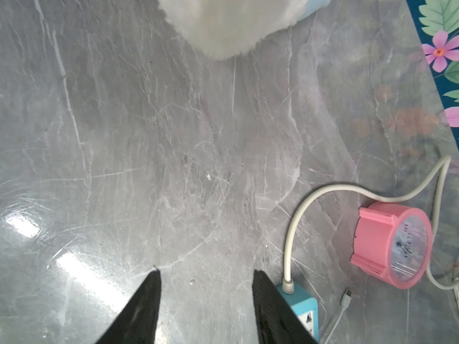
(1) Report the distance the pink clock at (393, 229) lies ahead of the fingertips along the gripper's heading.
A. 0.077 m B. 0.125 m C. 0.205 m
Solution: B
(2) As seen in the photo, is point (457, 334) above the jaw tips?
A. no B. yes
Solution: A
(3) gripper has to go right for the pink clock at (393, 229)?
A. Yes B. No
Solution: A
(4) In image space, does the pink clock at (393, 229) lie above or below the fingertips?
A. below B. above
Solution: B
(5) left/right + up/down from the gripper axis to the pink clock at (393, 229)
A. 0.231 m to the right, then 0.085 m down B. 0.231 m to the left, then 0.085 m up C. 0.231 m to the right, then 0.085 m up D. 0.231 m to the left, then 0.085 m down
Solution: A
